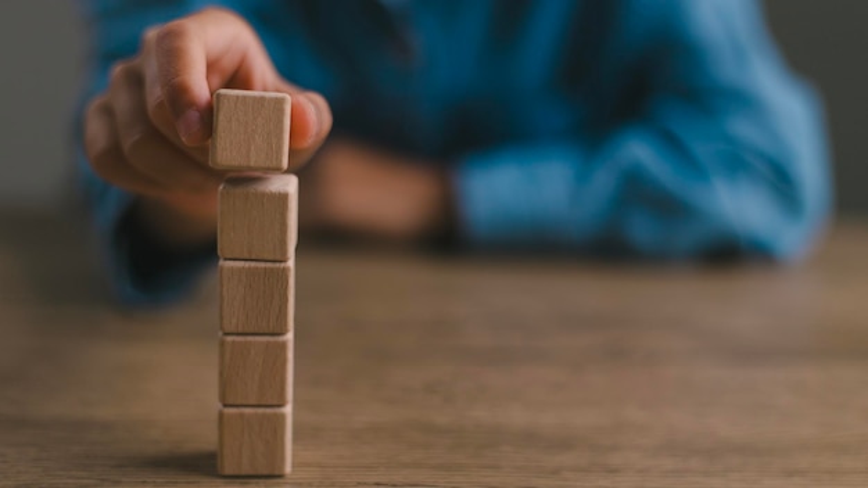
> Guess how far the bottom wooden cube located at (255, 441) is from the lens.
Approximately 60.4 centimetres
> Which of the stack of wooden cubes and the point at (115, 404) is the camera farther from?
The point at (115, 404)
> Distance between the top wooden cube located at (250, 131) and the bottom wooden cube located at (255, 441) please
Approximately 12.6 centimetres
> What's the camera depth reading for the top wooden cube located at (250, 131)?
Approximately 57.1 centimetres
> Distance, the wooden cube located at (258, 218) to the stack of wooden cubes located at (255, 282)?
Approximately 2.5 centimetres
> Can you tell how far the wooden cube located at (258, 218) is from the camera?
Approximately 58.1 centimetres
